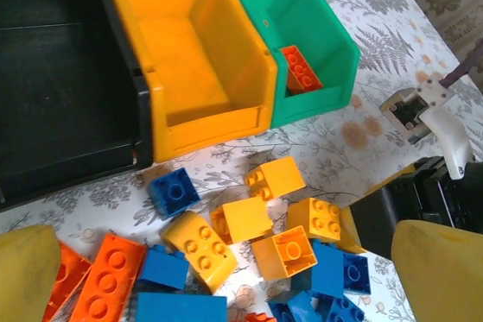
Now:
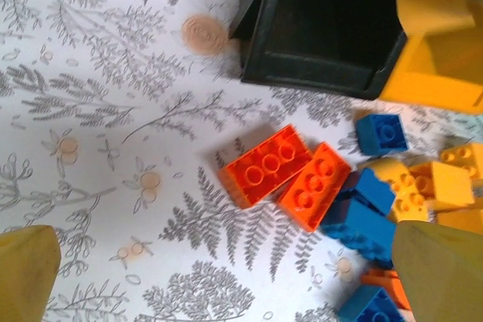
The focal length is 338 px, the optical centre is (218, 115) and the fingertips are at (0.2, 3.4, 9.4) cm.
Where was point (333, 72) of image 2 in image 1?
[93, 161]
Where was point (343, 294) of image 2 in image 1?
out of view
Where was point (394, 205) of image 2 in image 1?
[195, 267]
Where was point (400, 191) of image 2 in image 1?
[199, 248]
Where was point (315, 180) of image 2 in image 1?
[108, 279]
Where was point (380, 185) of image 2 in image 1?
[170, 260]
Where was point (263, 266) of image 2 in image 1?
out of view
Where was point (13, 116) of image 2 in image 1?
out of view
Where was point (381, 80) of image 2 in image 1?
[145, 149]
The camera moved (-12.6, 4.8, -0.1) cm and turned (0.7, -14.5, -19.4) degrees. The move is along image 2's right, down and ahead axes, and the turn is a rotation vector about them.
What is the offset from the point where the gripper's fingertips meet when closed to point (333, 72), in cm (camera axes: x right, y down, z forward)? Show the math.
Same point in image 1: (93, 161)
Lens distortion: small
Without the rotation = (93, 161) rotated by (-0.7, 14.5, 19.4) degrees = (174, 135)
Parallax in x = 174 - 333 = -159 px
Pixels from centre = 174 - 218 = -44 px
Depth = (focal length · move right - pixels from centre · move ahead) / parallax = (338 · (-12.6) - (-44) · (-0.1)) / (-159) = (-4258.8 - 4.4) / (-159) = -4263.2 / (-159) = 26.8 cm
Right of the camera = (x - centre x) · depth / focal length = (333 - 218) · 26.8 / 338 = 9.1 cm
Down from the camera = (y - centre y) · depth / focal length = (72 - 115) · 26.8 / 338 = -3.4 cm
From the fingertips = (right, down, depth) - fingertips = (9.1, -3.4, 26.8) - (0.2, 3.4, 9.4) = (8.9, -6.8, 17.4) cm
Would closing now pinch that exact spot? no
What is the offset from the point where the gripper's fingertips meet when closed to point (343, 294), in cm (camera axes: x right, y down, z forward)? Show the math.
Same point in image 1: out of view, so can't triangulate
Depth ≈ 23.9 cm
Right of the camera ≈ 8.9 cm
Down from the camera ≈ 12.9 cm
From the fingertips = (right, down, depth) - fingertips = (8.9, 12.9, 23.9) - (0.2, 3.4, 9.4) = (8.7, 9.5, 14.5) cm
Would closing now pinch that exact spot? no
